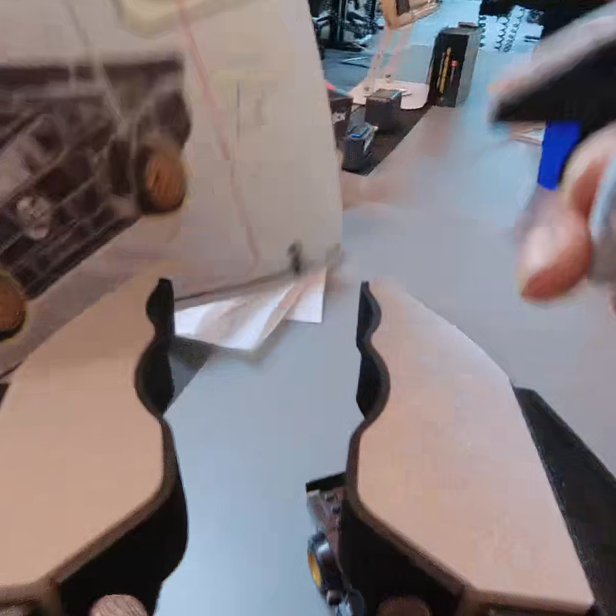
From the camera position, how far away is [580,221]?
0.377 ft

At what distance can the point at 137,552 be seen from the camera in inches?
2.60

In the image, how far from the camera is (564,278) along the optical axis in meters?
0.11

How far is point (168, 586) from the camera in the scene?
0.29 m

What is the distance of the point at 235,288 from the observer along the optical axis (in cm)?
15.8

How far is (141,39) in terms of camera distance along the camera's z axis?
12.1cm

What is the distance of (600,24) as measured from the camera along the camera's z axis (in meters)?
0.08

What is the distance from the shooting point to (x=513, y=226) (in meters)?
0.67
